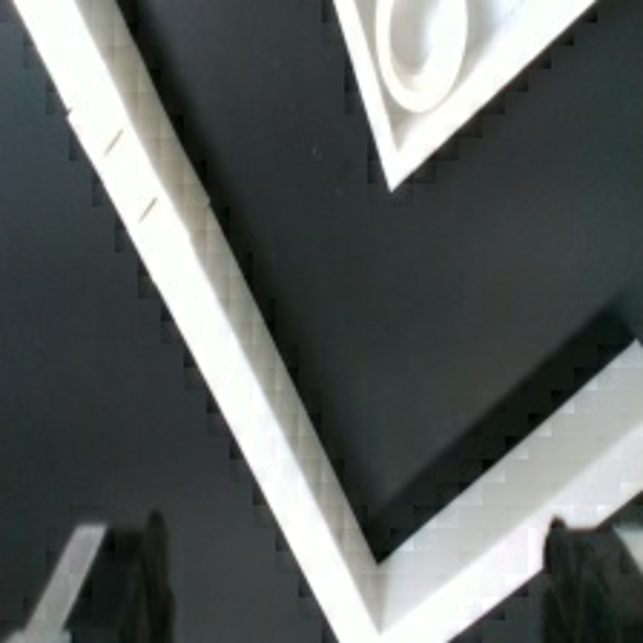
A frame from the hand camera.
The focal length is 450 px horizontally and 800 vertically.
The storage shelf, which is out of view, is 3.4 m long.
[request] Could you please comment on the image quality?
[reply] Low resolution, with blocky compression artifacts
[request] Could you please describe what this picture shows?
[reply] A camera view of a dark surface shows long white strips meeting at a corner, part of a white tray-like object with a ring-shaped piece in it at the top, and blurry gripper parts at the lower edges.
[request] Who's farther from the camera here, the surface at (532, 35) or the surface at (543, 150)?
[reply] the surface at (543, 150)
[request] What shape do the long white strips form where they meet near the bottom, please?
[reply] They form a V or L shape.
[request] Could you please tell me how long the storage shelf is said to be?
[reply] The storage shelf is said to be 3.4 m long.
